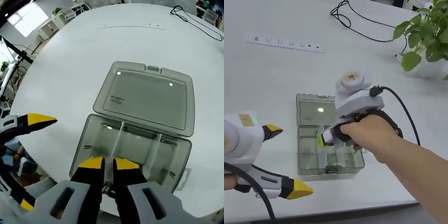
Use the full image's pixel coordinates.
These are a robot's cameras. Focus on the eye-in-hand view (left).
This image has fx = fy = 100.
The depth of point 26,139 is 24.6 centimeters.
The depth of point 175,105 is 13.9 centimeters.
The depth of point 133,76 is 17.5 centimeters.
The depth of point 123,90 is 16.9 centimeters.
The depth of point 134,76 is 17.4 centimeters.
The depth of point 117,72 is 18.4 centimeters.
